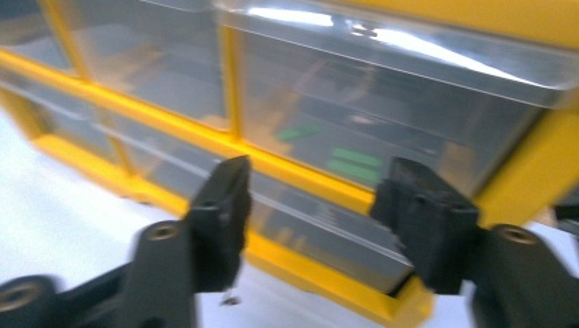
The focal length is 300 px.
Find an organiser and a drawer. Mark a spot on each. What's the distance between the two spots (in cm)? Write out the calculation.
Organiser: at (370, 86), depth ≈ 11.8 cm
Drawer: at (29, 40), depth ≈ 20.3 cm
Gap across the image ≈ 21.8 cm
Depth gap = 20.3 - 11.8 = 8.5 cm
Straight-line distance = √(gap across the image² + depth gap²) = √(21.8² + 8.5²) = 23.4 cm
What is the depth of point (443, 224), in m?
0.070
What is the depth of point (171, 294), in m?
0.049
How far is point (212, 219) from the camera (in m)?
0.069
